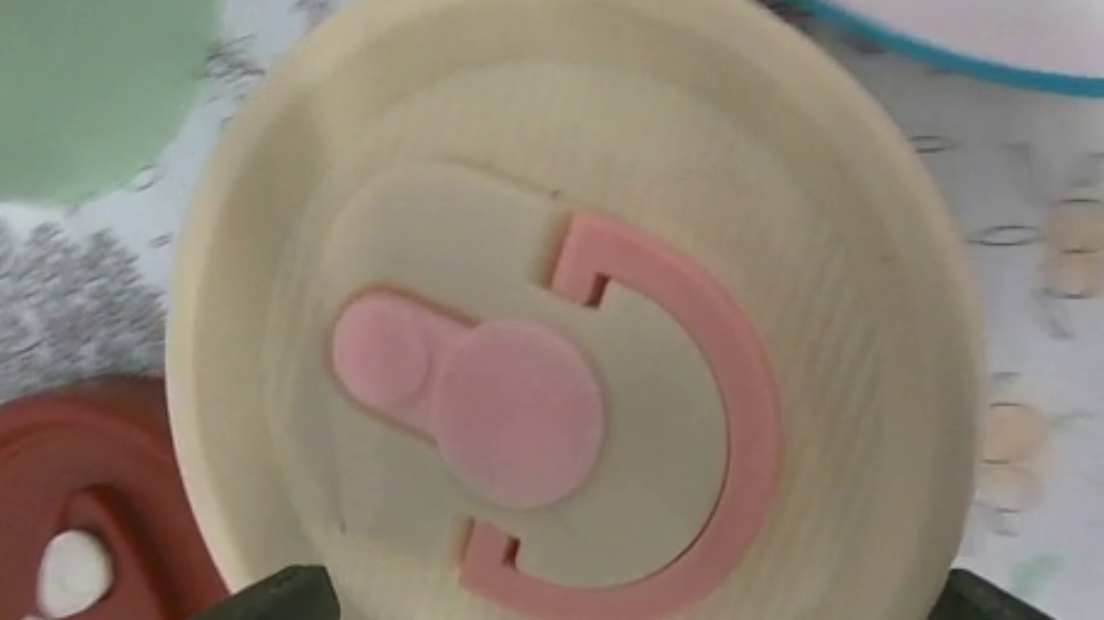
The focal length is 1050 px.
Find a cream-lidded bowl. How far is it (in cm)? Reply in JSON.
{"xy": [577, 341], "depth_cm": 13.3}
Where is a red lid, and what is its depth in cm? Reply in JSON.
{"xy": [57, 468], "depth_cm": 23.2}
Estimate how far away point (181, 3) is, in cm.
20.5
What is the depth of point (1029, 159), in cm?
17.1
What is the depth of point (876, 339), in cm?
12.5
